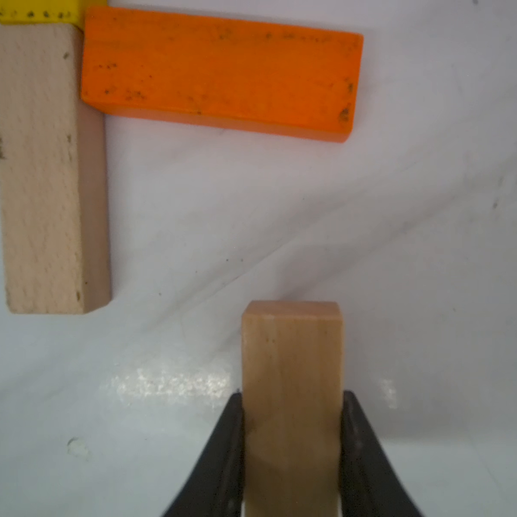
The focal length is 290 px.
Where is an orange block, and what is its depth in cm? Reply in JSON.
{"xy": [234, 74], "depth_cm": 9.3}
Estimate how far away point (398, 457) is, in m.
0.11
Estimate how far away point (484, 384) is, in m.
0.11
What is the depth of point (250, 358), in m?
0.08
